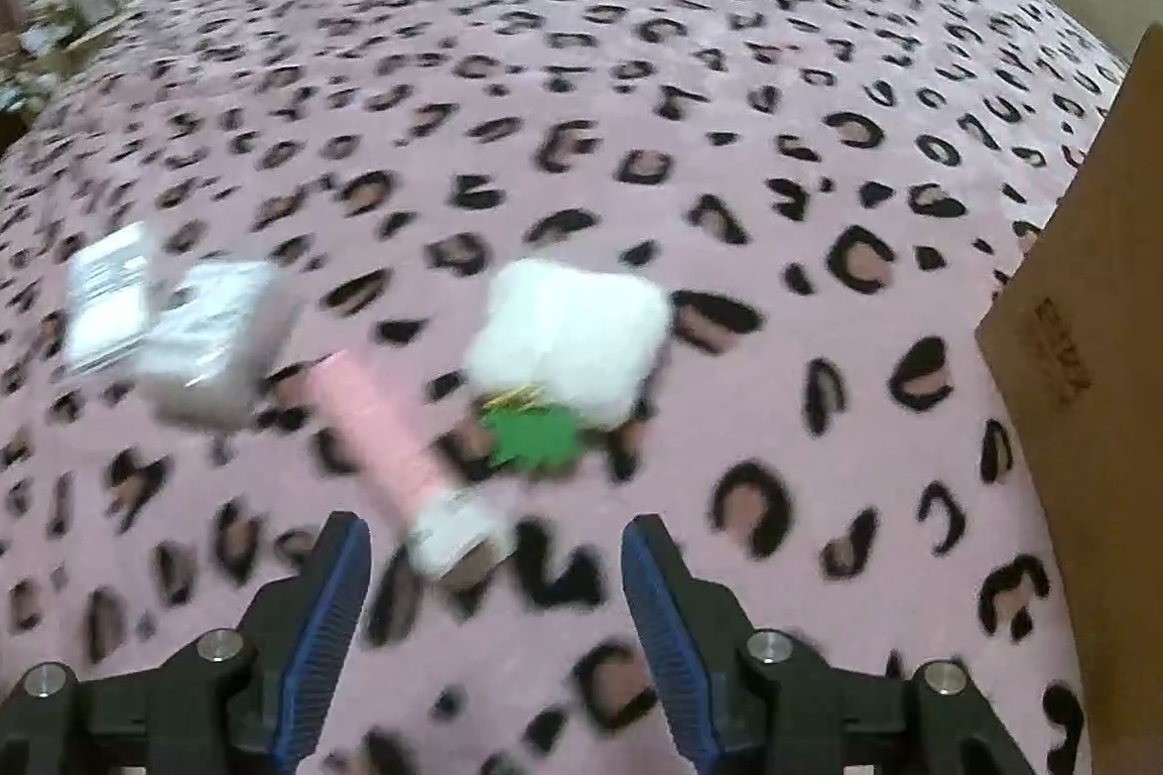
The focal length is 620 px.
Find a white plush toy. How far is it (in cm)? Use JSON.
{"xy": [574, 335], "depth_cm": 21.8}
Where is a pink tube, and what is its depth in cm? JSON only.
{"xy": [379, 430], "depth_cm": 22.3}
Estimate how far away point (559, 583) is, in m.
0.203
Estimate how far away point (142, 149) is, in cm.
45.2
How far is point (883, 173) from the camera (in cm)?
26.8
